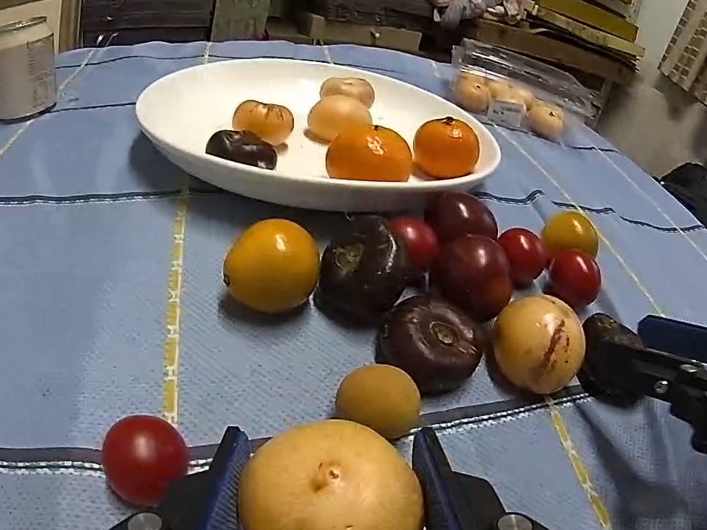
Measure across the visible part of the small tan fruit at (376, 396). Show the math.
Real size ≈ 2.9 cm
Opposite edges: (341, 381), (419, 415)
Size in the image = √((419 - 341)² + (415 - 381)²) = 85 px
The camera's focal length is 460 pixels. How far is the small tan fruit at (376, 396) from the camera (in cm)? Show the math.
Depth = focal length × real size / size in the image = 460 × 2.9 / 85 = 15.7 cm
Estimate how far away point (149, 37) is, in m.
1.06
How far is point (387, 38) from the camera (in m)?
1.19
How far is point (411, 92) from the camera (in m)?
0.37
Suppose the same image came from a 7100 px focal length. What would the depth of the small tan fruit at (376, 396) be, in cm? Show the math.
Depth = focal length × real size / size in the image = 7100 × 2.9 / 85 = 242.2 cm
